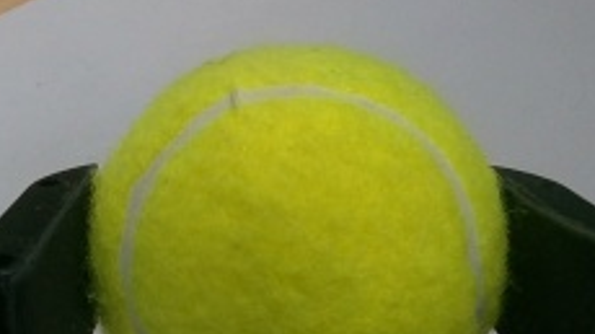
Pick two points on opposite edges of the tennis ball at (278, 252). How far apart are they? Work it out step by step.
Real size ≈ 6.8 cm
Endpoints: (91, 252), (505, 252)
Apparent size = 505 - 91 = 414 px
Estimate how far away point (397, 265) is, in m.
0.080
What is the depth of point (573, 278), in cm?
8.4
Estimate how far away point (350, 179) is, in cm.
7.9
